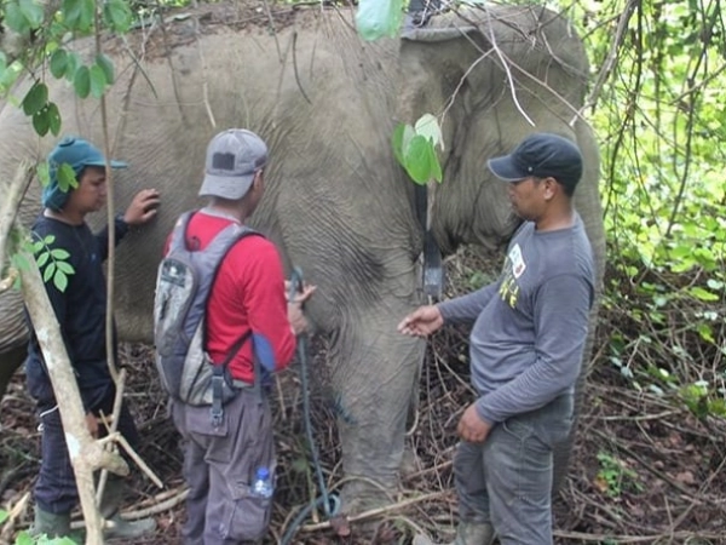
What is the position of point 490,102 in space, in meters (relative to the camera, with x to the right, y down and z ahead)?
(0.57, -0.76, 5.19)

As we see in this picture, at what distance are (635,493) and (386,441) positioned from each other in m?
1.50

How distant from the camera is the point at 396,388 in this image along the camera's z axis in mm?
5157

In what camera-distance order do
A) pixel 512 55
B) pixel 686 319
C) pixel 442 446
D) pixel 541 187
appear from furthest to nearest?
pixel 686 319, pixel 442 446, pixel 512 55, pixel 541 187

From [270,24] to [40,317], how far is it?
243 centimetres

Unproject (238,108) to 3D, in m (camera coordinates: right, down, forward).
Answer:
(-0.55, -0.72, 5.13)

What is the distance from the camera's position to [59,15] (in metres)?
3.96

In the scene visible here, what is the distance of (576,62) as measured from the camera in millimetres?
5148

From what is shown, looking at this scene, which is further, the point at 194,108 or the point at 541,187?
the point at 194,108

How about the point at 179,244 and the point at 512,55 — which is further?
the point at 512,55

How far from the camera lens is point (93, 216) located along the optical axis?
16.9 feet

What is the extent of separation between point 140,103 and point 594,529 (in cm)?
283

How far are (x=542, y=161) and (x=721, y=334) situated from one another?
3.59 metres

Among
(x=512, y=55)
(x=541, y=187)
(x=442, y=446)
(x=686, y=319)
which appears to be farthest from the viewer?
(x=686, y=319)

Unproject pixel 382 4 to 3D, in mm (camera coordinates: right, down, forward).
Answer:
(39, -520, 2261)

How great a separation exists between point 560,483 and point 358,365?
1045 mm

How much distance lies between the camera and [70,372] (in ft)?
9.60

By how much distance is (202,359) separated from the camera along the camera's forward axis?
4249 millimetres

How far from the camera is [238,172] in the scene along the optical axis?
426 cm

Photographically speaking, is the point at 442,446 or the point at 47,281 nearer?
the point at 47,281

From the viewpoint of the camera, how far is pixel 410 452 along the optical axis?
231 inches

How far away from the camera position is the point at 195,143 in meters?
5.14

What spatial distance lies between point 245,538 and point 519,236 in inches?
59.8
